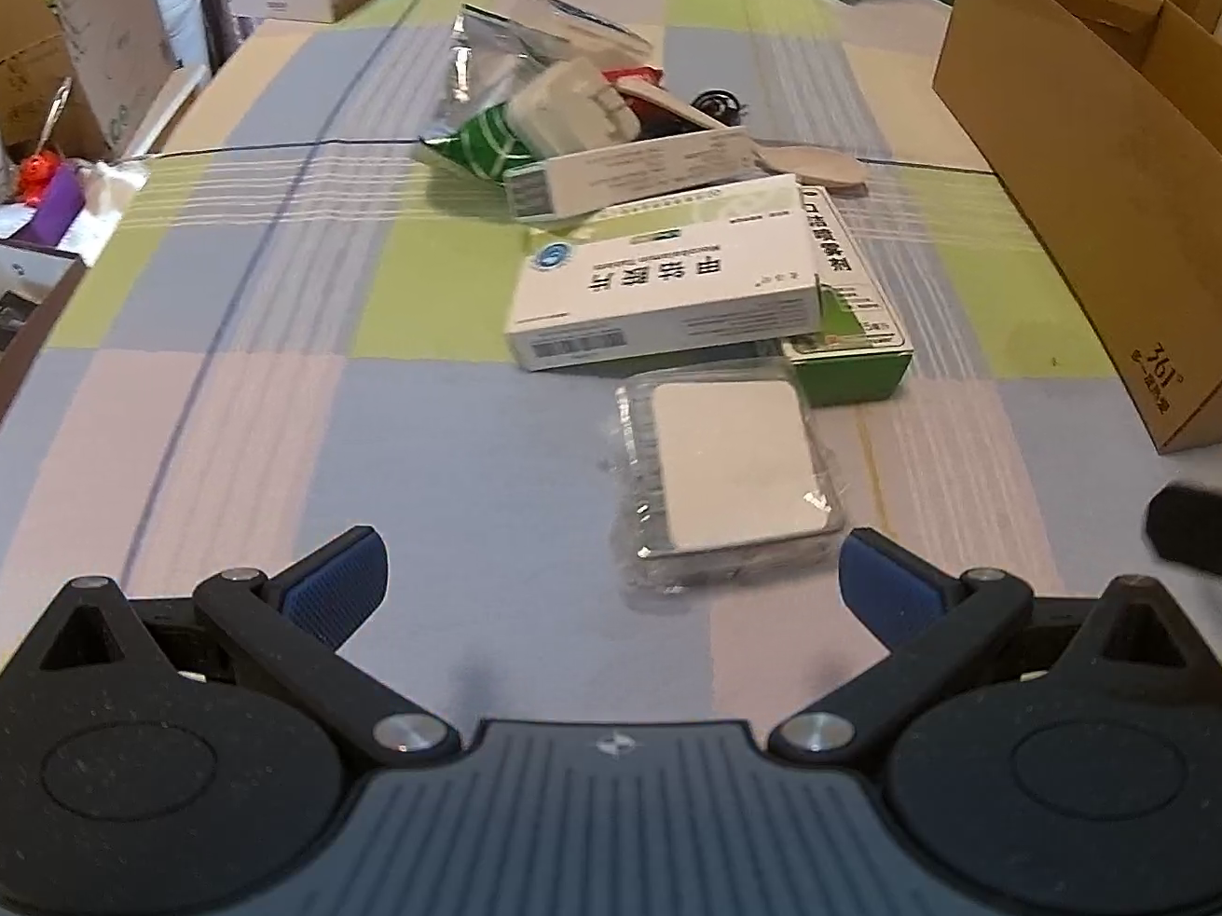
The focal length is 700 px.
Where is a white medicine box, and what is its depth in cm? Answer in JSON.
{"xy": [665, 290], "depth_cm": 27.6}
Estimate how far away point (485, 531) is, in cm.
24.7
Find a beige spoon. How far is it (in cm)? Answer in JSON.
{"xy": [819, 164], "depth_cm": 39.3}
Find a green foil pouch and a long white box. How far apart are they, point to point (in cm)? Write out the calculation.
Green foil pouch: pixel (473, 141), depth ≈ 33.8 cm
Long white box: pixel (628, 171), depth ≈ 31.8 cm
Offset across the image ≈ 8.2 cm
Depth offset = 33.8 - 31.8 = 2.0 cm
Distance = √(offset across the image² + depth offset²) = √(8.2² + 2.0²) = 8.4 cm
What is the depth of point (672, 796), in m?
0.052
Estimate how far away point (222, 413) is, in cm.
27.2
